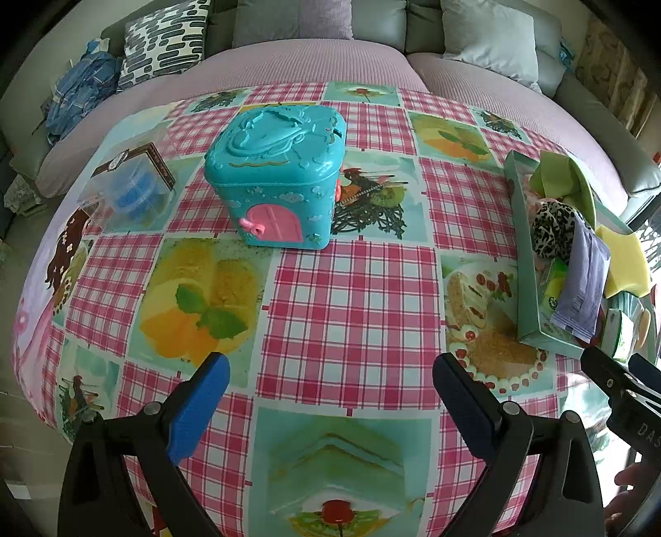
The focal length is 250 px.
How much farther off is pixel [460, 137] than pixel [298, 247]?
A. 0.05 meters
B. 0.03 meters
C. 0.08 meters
C.
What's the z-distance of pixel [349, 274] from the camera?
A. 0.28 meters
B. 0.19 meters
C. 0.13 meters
B.
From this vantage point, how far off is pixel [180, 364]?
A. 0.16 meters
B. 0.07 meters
A.
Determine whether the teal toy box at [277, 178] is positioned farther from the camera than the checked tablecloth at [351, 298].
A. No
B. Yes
A.
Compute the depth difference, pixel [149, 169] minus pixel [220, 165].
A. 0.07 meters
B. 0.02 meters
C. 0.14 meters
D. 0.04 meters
A.
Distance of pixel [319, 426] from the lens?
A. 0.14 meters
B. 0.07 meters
A.
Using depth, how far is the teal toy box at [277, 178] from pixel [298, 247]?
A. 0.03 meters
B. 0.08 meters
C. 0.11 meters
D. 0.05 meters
B.
